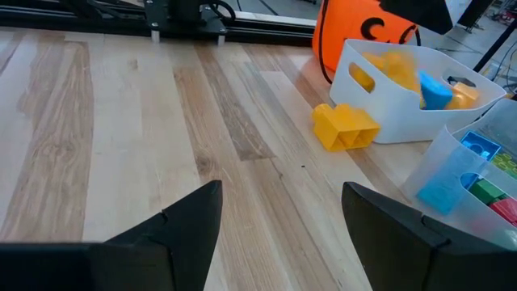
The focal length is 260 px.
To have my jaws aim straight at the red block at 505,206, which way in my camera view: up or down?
down

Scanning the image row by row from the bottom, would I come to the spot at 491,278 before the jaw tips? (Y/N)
Y

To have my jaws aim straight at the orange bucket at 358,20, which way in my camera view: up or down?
up

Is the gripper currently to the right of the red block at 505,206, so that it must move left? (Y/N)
N

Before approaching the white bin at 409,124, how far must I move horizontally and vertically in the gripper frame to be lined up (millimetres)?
right by 172 millimetres and down by 31 millimetres

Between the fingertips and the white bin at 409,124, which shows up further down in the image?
the fingertips

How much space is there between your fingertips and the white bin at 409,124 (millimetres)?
roughly 275 millimetres

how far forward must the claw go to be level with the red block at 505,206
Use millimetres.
roughly 100 millimetres

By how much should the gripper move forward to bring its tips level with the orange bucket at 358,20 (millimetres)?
roughly 342 millimetres

